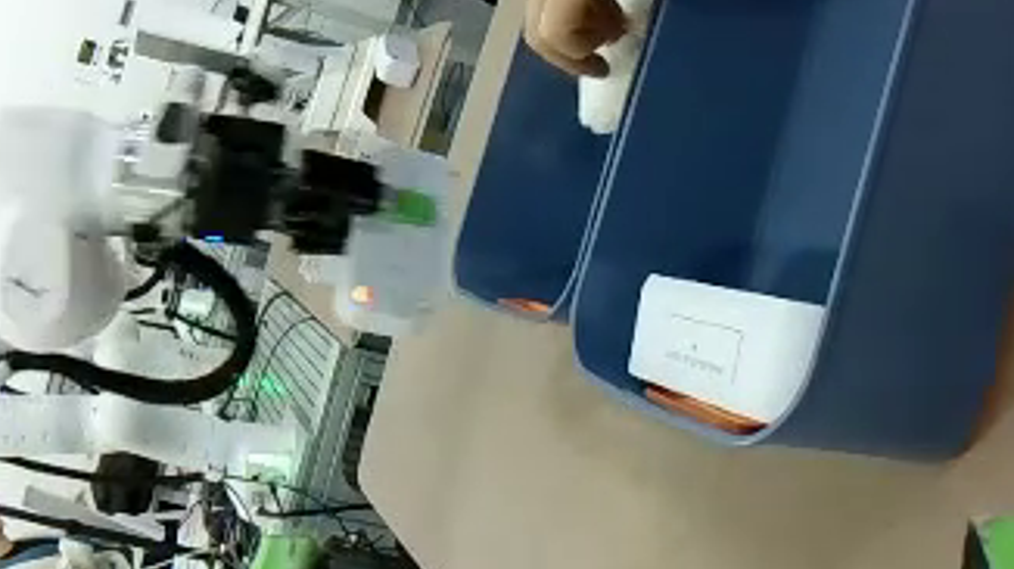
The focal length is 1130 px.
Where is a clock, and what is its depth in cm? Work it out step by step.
Position in the image: (726, 340)
Endpoints: (712, 408), (736, 290)
Size in the image = sqrt((736 - 712)^2 + (408 - 290)^2) = 120 px
True size: about 4.8 cm
Depth = focal length * true size / size in the image = 1130 * 4.8 / 120 = 45.2 cm
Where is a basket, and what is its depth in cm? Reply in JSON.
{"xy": [925, 85], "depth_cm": 37.4}
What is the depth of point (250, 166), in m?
0.754
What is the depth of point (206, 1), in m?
4.451
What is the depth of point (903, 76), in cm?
36.8
